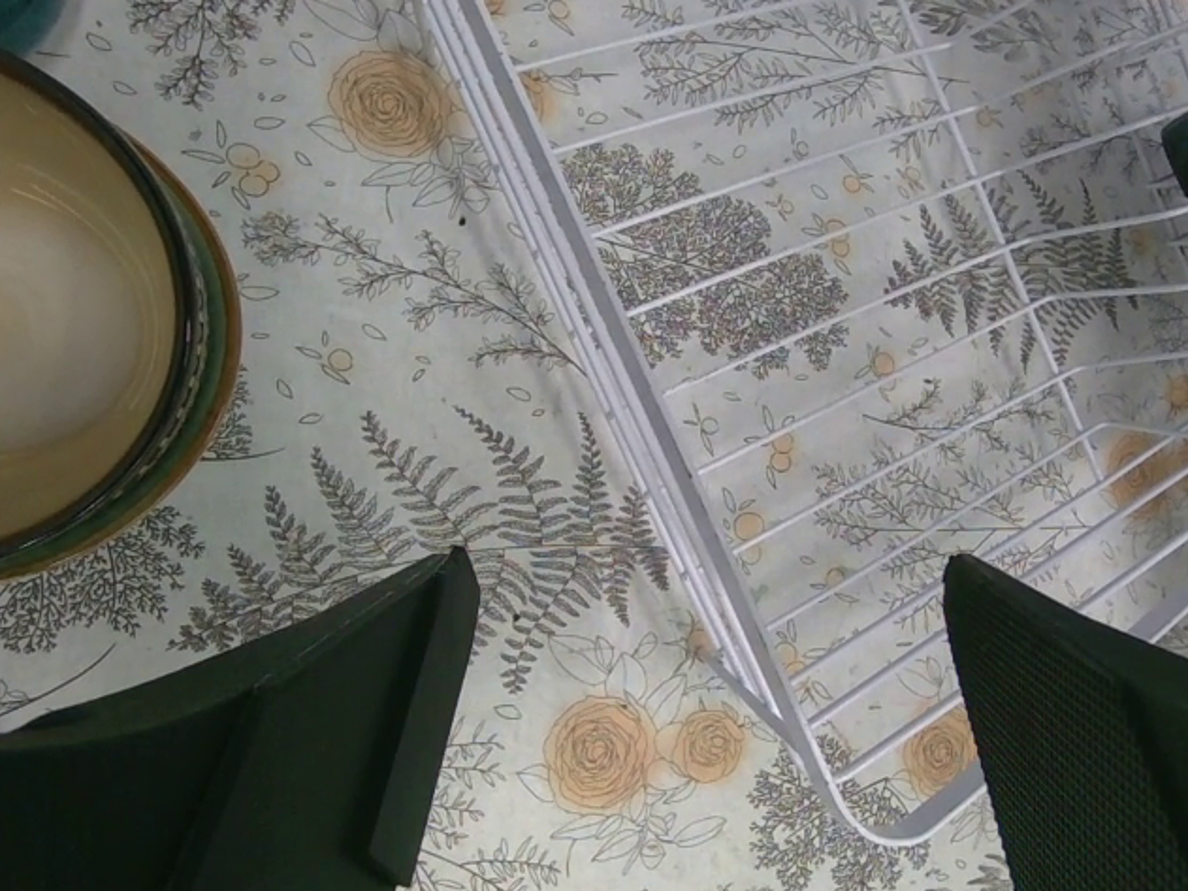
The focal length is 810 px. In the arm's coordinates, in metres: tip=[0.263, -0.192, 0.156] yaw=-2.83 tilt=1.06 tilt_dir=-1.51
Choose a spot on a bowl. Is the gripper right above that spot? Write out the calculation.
Bowl: at (61, 306)
Where the gripper would land: (541, 565)
Gap right in the picture ~ -0.118 m
Gap up in the picture ~ 0.053 m
Picture right, in the arm's axes = (cos(yaw), sin(yaw)) = (cos(-2.83), sin(-2.83)) = (-0.952, -0.307)
Picture up, in the arm's axes = (-sin(yaw), cos(yaw)) = (0.307, -0.952)
Move = gap right * picture right + gap up * picture up = -0.118 * (-0.952, -0.307) + 0.053 * (0.307, -0.952) = (0.129, -0.014) m
Goal = tip + move = (0.263, -0.192) + (0.129, -0.014) = (0.392, -0.206) m
Distance to move = sqrt(0.129**2 + (-0.014)**2) = 0.130 m
Lined up (within 0.02 m)? 0.130 >= 0.02, so no
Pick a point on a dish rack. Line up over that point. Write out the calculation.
Dish rack: at (985, 437)
Where the gripper would land: (541, 565)
Gap right in the picture ~ 0.196 m
Gap up in the picture ~ 0.057 m
Picture right, in the arm's axes = (cos(yaw), sin(yaw)) = (cos(-2.83), sin(-2.83)) = (-0.952, -0.307)
Picture up, in the arm's axes = (-sin(yaw), cos(yaw)) = (0.307, -0.952)
Move = gap right * picture right + gap up * picture up = 0.196 * (-0.952, -0.307) + 0.057 * (0.307, -0.952) = (-0.169, -0.114) m
Goal = tip + move = (0.263, -0.192) + (-0.169, -0.114) = (0.094, -0.306) m
Distance to move = sqrt((-0.169)**2 + (-0.114)**2) = 0.204 m
Lined up already (within 0.02 m)? 0.204 >= 0.02, so no
